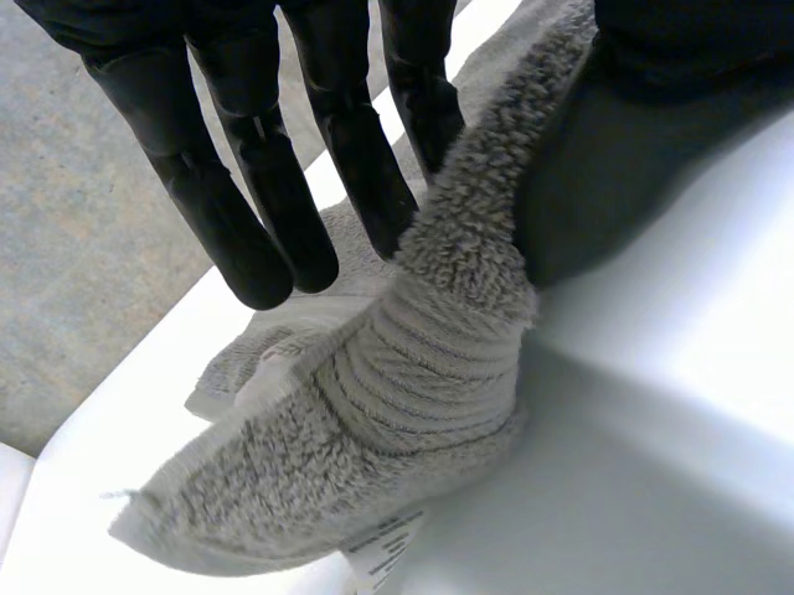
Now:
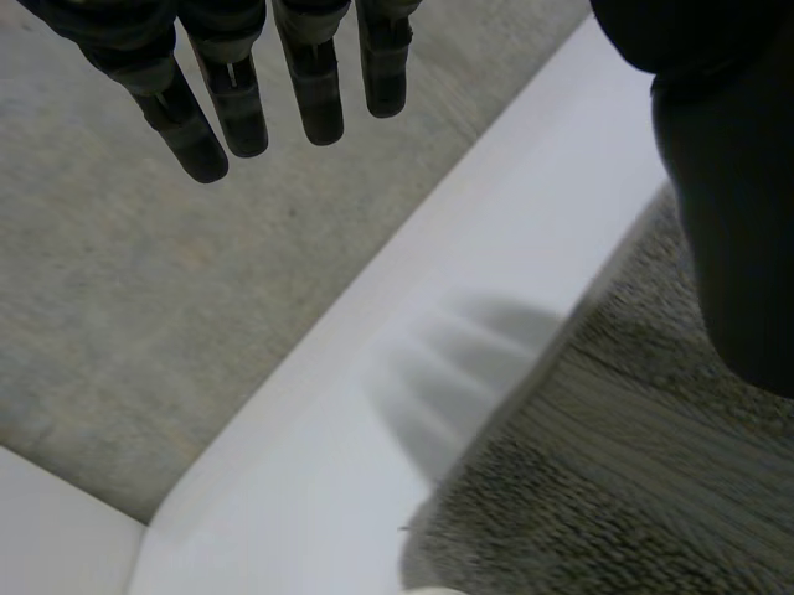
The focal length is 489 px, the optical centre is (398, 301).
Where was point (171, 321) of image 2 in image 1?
[59, 283]
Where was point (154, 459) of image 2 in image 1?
[42, 401]
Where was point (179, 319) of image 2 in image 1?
[66, 281]
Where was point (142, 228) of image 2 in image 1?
[30, 202]
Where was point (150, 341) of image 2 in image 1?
[39, 299]
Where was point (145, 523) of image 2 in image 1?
[34, 456]
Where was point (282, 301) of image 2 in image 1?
[161, 269]
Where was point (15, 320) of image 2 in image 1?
out of view
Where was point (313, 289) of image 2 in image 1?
[188, 259]
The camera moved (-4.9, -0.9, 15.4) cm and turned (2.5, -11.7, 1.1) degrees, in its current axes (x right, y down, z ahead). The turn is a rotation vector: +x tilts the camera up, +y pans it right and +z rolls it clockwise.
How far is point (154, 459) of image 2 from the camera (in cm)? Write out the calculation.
Match in image 1: (42, 401)
Lens distortion: small
Without the rotation = (42, 401) rotated by (-2.5, 11.7, -1.1) degrees = (176, 416)
Parallax in y = 416 - 459 = -43 px
Pixels from centre = 416 - 301 = 115 px
Depth = (focal length · move down - pixels from centre · move ahead) / parallax = (489 · (-0.9) - 115 · 15.4) / (-43) = (-440.1 - 1771) / (-43) = -2211.1 / (-43) = 51.4 cm
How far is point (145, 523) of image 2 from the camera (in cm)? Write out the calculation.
Match in image 1: (34, 456)
Lens distortion: small
Without the rotation = (34, 456) rotated by (-2.5, 11.7, -1.1) degrees = (169, 466)
Parallax in y = 466 - 523 = -57 px
Pixels from centre = 466 - 301 = 165 px
Depth = (focal length · move down - pixels from centre · move ahead) / parallax = (489 · (-0.9) - 165 · 15.4) / (-57) = (-440.1 - 2541) / (-57) = -2981.1 / (-57) = 52.3 cm
